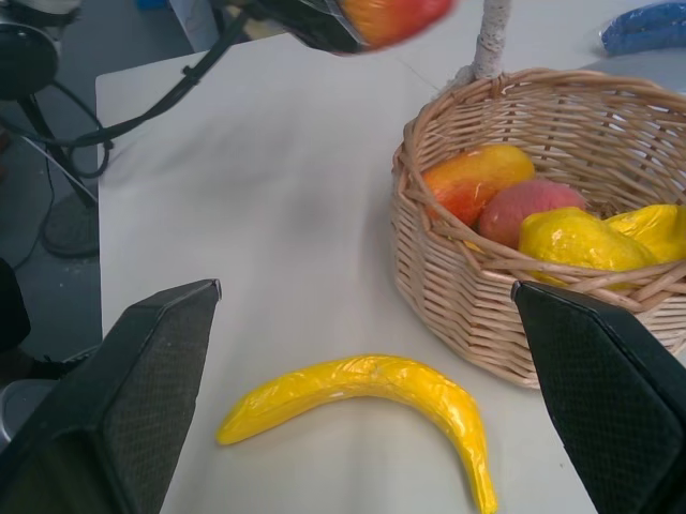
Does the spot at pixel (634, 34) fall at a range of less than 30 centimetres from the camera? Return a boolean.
false

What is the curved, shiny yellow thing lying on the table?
It looks like a banana, probably a fake one.

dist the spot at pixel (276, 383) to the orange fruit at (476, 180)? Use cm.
Straight-line distance, the spot at pixel (276, 383) to the orange fruit at (476, 180): 19.8 centimetres.

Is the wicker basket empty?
No, there are several fruit-like items in it.

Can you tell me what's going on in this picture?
A gripper's two dark jaws are over a white table with a yellow banana-shaped object and a wicker basket of fruit-like items, while another dark tool at the top holds a red and orange item.

